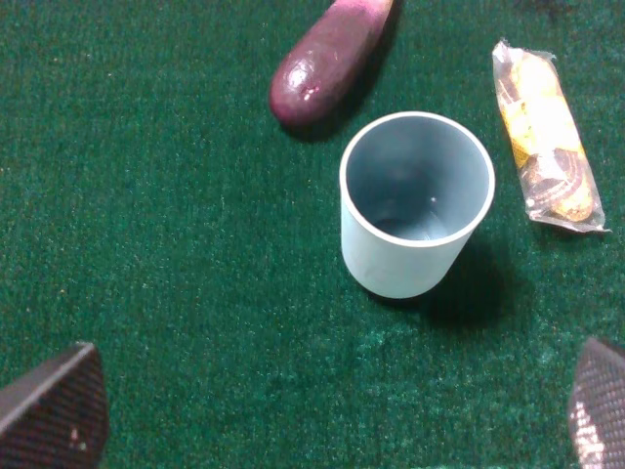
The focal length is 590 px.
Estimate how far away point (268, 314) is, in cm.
36.4
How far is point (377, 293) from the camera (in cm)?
35.2
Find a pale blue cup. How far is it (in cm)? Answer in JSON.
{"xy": [414, 199], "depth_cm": 36.5}
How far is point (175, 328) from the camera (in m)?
0.362
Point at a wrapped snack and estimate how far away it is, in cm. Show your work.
Pixel: (544, 137)
Edges: (512, 149), (576, 129)
Span in the image = √((576 − 512)² + (149 − 129)²) = 67 px
Actual span ≈ 4.1 cm
Distance = focal length × actual span ÷ span in the image = 590 × 4.1 ÷ 67 = 36.1 cm
